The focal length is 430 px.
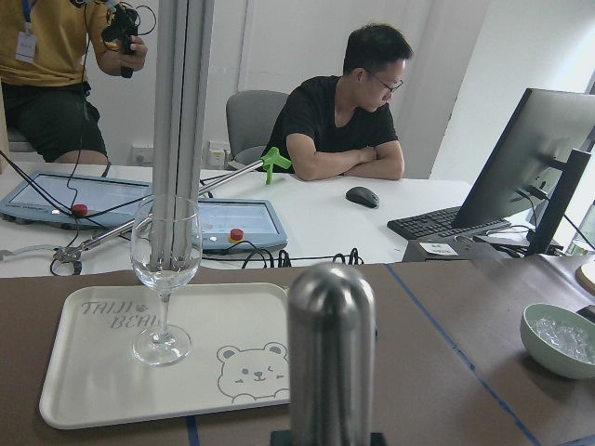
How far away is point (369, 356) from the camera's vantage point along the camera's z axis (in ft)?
0.33

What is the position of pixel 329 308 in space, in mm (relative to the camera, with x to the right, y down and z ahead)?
(7, 18, 95)

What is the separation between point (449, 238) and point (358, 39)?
0.69 metres

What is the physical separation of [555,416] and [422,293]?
268mm

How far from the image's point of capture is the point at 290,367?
0.10 metres

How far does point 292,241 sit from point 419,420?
595 millimetres

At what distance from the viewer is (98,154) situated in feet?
4.38

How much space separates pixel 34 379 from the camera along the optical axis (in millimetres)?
469

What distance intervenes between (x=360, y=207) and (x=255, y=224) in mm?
401

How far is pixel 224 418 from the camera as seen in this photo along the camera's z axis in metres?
0.47

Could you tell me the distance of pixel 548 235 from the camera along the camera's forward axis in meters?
1.06

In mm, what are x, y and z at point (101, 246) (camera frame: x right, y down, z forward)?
(-406, 44, 896)

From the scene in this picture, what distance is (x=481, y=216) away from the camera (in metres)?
0.99

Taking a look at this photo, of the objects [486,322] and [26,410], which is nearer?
[26,410]

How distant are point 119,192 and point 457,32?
191.6cm

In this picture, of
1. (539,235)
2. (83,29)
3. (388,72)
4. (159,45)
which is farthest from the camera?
(83,29)

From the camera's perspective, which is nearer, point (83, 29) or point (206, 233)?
point (206, 233)

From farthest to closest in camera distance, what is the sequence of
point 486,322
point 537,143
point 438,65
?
point 438,65
point 537,143
point 486,322

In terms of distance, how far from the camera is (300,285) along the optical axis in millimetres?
101

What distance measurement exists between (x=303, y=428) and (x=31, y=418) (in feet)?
1.46

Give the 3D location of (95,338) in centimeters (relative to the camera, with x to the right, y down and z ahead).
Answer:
(-25.1, 14.0, 53.5)

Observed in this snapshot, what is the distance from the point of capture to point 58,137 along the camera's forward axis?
53.63 inches

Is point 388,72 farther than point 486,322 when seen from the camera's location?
Yes
